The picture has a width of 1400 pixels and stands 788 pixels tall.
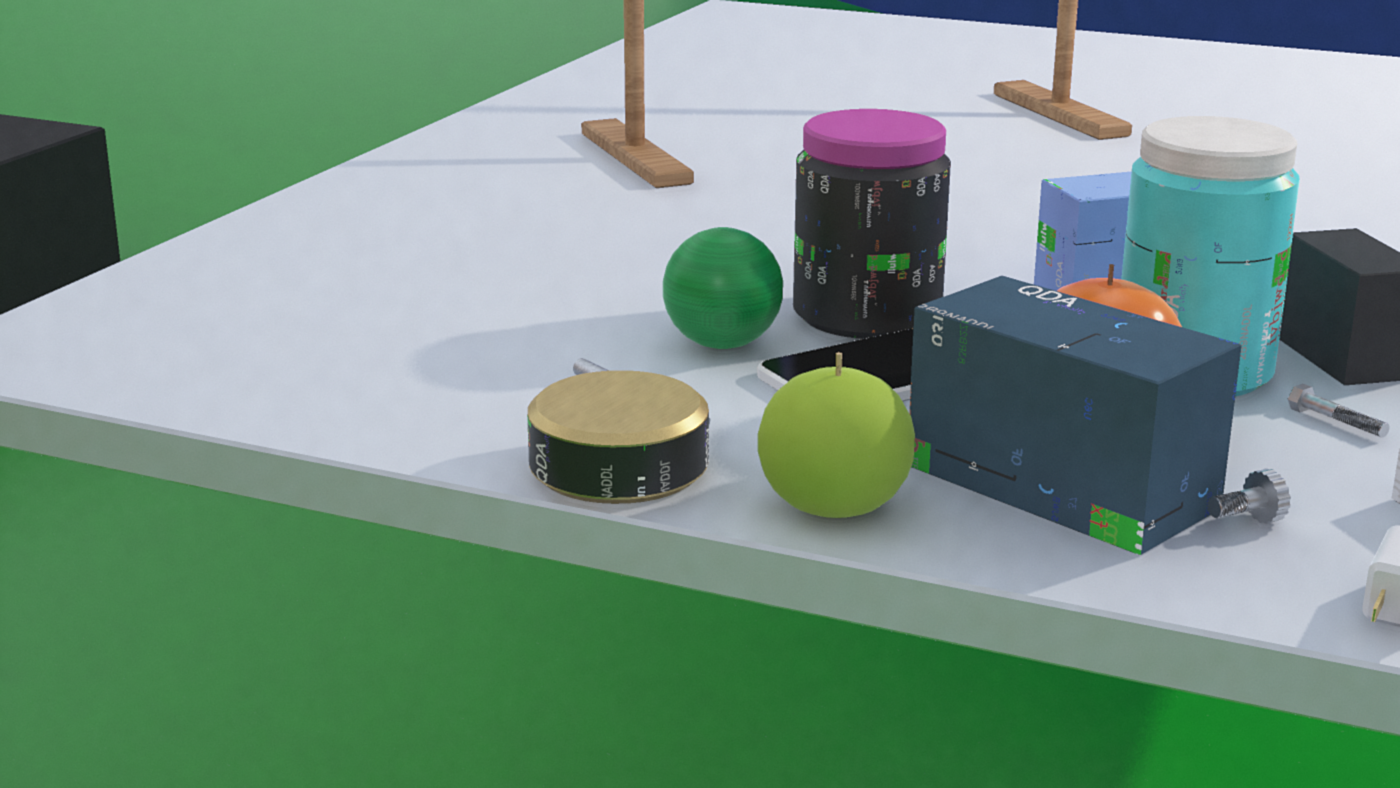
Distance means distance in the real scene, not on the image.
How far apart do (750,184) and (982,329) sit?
524 mm

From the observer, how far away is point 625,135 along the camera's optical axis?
139.9cm

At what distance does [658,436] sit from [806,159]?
257 millimetres

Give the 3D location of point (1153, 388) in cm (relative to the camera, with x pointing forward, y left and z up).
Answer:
(78.8, -18.9, 0.2)

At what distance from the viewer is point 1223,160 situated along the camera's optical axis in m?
0.931

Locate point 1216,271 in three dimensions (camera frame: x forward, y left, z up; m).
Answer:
(0.950, -0.259, 0.061)

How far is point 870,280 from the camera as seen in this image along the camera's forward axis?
1.041 meters

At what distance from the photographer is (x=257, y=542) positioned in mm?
2166

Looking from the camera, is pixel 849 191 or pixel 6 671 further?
pixel 6 671

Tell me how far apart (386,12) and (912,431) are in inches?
174.43

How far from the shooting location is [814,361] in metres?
1.006

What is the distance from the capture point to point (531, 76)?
14.284 feet

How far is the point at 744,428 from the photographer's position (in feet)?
3.096

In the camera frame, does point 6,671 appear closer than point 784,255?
No

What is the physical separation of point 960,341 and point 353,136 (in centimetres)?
314.2

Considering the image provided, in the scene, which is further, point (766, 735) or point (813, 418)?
point (766, 735)

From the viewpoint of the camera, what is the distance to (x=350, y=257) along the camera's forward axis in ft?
3.909
